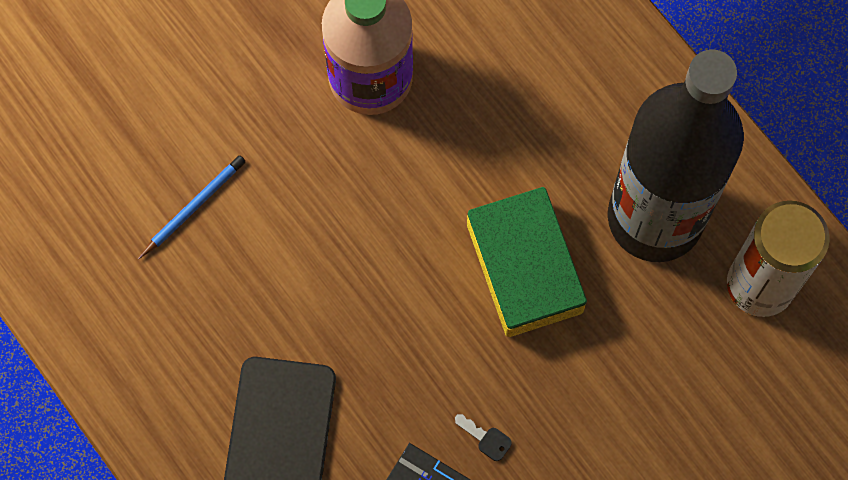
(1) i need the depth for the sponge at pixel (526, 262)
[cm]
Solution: 142 cm.
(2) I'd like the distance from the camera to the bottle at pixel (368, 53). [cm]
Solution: Roughly 139 cm from the viewpoint.
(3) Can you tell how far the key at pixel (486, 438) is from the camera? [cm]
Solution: Approximately 142 cm.
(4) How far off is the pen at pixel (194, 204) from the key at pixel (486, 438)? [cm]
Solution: Somewhere around 29 cm.
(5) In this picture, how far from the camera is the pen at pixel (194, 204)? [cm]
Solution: Roughly 146 cm.
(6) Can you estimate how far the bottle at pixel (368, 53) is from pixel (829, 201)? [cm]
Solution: I'd say 97 cm.
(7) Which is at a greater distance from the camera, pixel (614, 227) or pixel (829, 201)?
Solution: Pixel (829, 201) is the farther one.
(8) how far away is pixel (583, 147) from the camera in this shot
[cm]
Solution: Roughly 149 cm.
